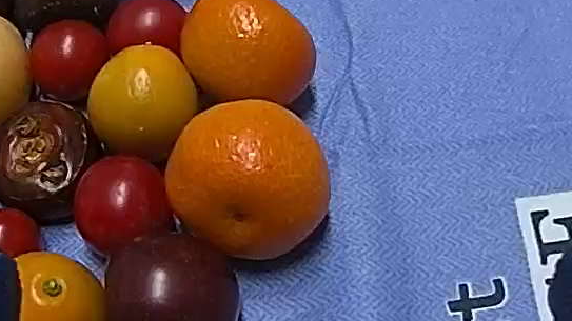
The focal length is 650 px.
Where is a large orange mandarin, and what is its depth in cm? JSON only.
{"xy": [243, 174], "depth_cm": 17.4}
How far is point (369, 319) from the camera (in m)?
0.182
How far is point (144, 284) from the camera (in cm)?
16.1
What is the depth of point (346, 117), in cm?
22.9
